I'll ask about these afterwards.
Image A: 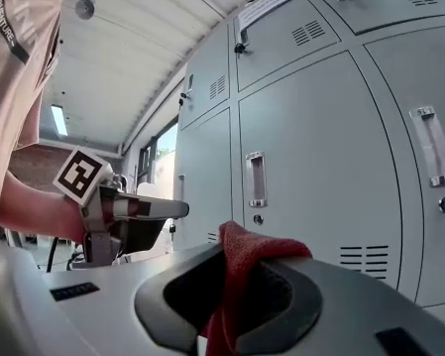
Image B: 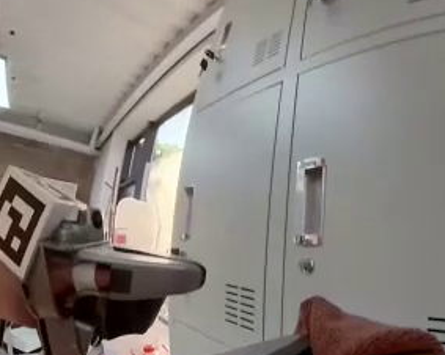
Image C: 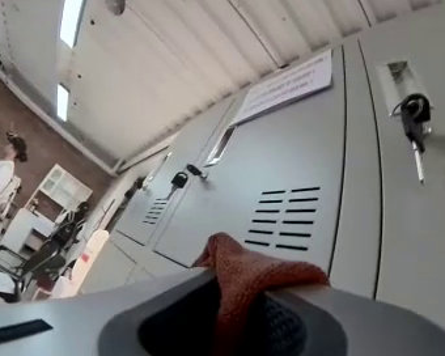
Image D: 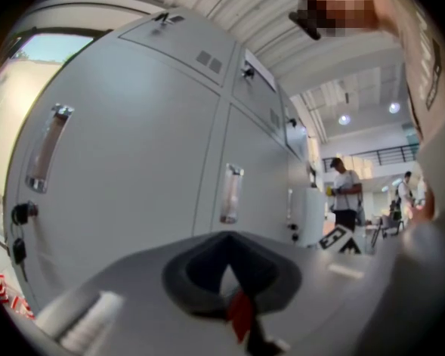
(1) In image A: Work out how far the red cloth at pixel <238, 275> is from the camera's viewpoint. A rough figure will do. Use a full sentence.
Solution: In camera coordinates, the red cloth at pixel <238, 275> has a depth of 8 centimeters.
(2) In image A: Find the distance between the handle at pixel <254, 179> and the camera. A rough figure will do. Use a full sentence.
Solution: The scene depth at the handle at pixel <254, 179> is 29 centimeters.
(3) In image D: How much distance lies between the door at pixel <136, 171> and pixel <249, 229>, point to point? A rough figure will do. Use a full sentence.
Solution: Pixel <249, 229> lies at a distance from the door at pixel <136, 171> of about 23 centimeters.
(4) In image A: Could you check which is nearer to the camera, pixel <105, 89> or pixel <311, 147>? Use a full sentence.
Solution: Comparing how far pixel <105, 89> and pixel <311, 147> are from the camera, the nearer is pixel <311, 147>.
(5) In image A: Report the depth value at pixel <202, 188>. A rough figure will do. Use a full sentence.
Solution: From where the picture was taken, pixel <202, 188> is about 41 centimeters away.
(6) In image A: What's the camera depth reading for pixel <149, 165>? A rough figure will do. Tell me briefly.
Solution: The image puts pixel <149, 165> at a depth of 321 centimeters.
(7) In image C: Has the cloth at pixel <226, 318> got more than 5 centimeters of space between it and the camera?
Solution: yes
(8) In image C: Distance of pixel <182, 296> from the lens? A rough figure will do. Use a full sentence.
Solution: From where the picture was taken, pixel <182, 296> is about 8 centimeters away.
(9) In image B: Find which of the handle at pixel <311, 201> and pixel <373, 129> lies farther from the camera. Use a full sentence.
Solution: Given the handle at pixel <311, 201> and pixel <373, 129>, the farther one from the lens is the handle at pixel <311, 201>.
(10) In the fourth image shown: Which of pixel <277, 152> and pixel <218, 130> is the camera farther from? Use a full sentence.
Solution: Of pixel <277, 152> and pixel <218, 130>, the one farther from the camera is pixel <277, 152>.
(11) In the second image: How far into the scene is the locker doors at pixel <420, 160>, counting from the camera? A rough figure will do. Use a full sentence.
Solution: The z-distance from the camera to the locker doors at pixel <420, 160> is 17 centimeters.
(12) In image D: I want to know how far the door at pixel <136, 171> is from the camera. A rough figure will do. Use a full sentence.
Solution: The estimated depth of the door at pixel <136, 171> from the camera is 12 centimeters.
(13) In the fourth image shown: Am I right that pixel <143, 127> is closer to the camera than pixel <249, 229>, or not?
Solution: yes
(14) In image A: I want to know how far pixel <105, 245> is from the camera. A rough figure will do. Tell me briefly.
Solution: Pixel <105, 245> has a depth from the camera of 16 centimeters.
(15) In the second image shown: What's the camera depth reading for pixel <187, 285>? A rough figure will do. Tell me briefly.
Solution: The camera is separated from pixel <187, 285> by 20 centimeters.
